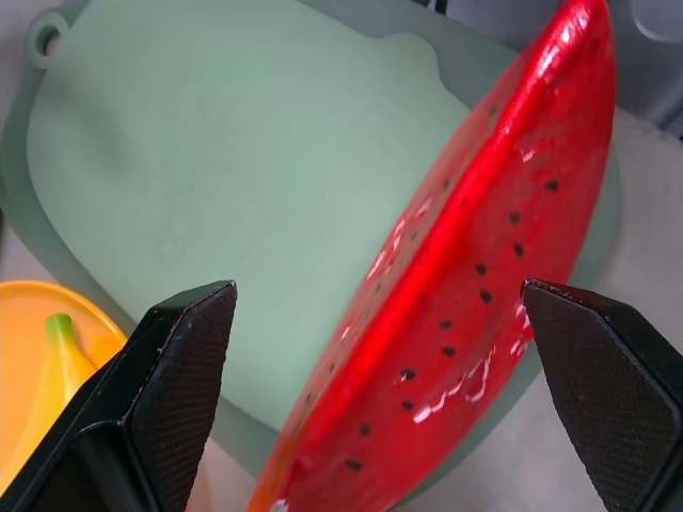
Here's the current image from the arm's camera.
Input: From the camera's point of view, is the point at (600, 424) more than 0.05 metres away? True or false?
Output: True.
Input: Next: the point at (161, 451) or the point at (467, 253), which is closer to the camera?
Output: Should be the point at (161, 451).
Input: The point at (608, 216): more than 0.3 metres from the lens or not? True or false?
Output: False.
Input: camera to the point at (70, 329) distance pls
Output: Close to 0.212 metres.
Input: How far is the point at (608, 216) from the point at (57, 318)?
Output: roughly 0.250 metres
